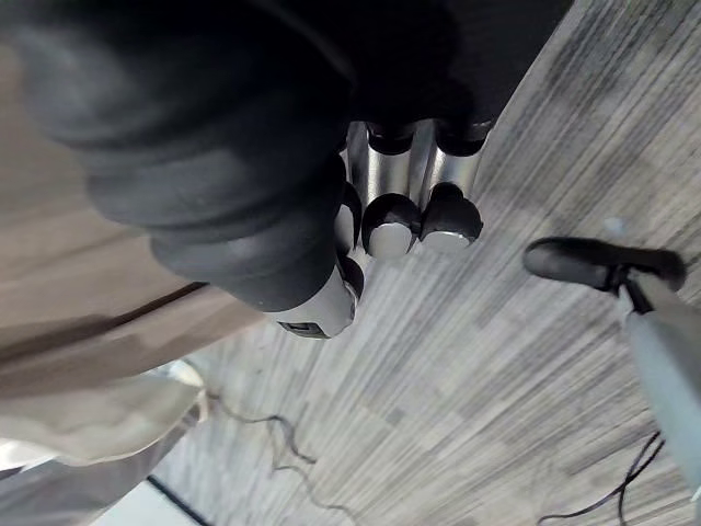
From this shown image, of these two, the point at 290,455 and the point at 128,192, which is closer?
the point at 128,192

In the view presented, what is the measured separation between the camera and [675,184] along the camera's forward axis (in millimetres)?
406

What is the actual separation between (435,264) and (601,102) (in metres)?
0.316

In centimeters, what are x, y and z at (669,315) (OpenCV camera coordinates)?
(35.7, 4.3, 35.9)

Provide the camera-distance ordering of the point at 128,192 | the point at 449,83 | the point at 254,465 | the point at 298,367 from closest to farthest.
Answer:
the point at 128,192
the point at 449,83
the point at 298,367
the point at 254,465

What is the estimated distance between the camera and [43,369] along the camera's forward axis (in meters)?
0.190

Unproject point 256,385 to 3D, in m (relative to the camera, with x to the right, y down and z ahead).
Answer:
(-0.286, 0.363, 1.097)

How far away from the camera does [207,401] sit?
1348 millimetres

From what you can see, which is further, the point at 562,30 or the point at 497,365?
the point at 497,365

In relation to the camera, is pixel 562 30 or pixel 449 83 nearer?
pixel 449 83

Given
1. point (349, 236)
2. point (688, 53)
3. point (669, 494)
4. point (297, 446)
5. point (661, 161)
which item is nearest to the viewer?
point (349, 236)

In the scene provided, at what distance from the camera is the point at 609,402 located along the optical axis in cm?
56.6

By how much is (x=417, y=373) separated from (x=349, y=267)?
68.8cm

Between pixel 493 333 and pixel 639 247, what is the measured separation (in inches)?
9.92

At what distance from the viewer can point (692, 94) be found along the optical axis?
0.361 meters

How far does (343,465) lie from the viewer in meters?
1.056

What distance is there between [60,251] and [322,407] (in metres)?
0.905

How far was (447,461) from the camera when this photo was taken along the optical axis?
32.19 inches

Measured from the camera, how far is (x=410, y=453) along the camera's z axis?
872 millimetres

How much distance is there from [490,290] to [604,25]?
0.378 metres

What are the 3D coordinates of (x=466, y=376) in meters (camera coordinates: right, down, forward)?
(0.252, 0.207, 0.681)

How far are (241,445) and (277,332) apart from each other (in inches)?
29.90

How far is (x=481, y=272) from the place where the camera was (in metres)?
0.574
